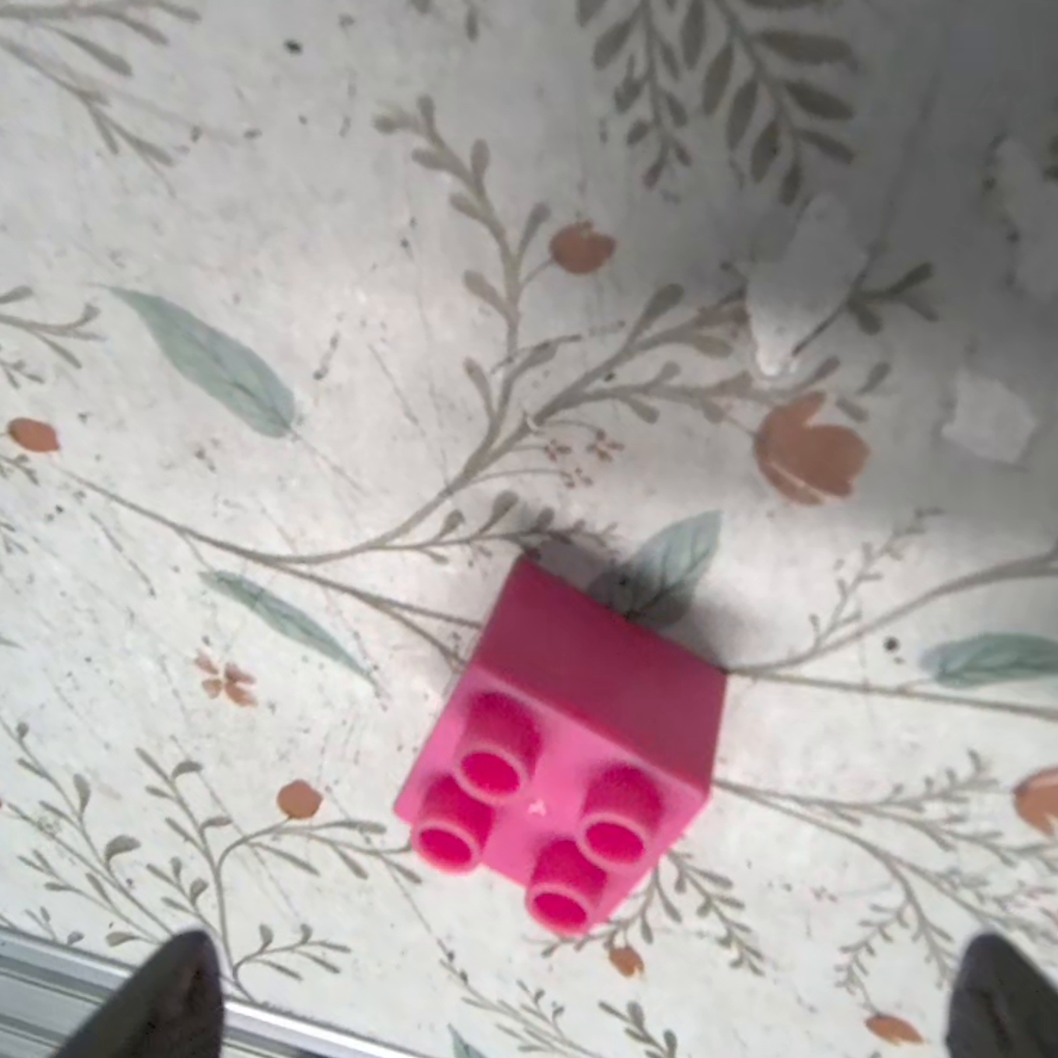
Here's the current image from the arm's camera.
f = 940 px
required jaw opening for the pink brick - 3.1 cm
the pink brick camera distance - 11.3 cm
